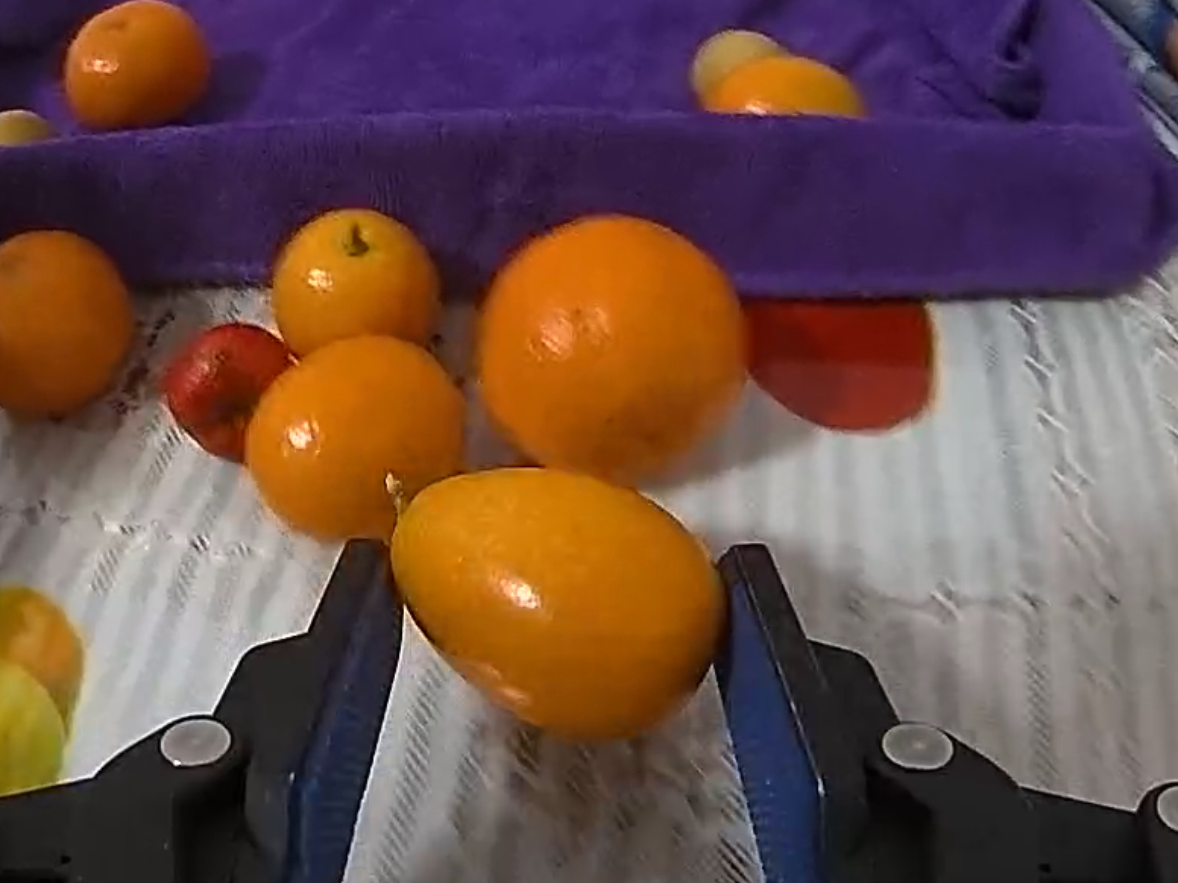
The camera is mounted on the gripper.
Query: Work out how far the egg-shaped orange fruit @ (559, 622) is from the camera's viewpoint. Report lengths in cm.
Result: About 10.0cm
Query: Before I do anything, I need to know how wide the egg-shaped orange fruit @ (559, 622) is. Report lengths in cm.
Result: About 4.1cm
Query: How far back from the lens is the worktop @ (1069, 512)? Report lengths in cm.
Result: About 14.6cm
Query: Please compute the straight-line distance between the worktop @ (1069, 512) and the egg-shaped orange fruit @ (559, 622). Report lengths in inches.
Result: About 4.0in
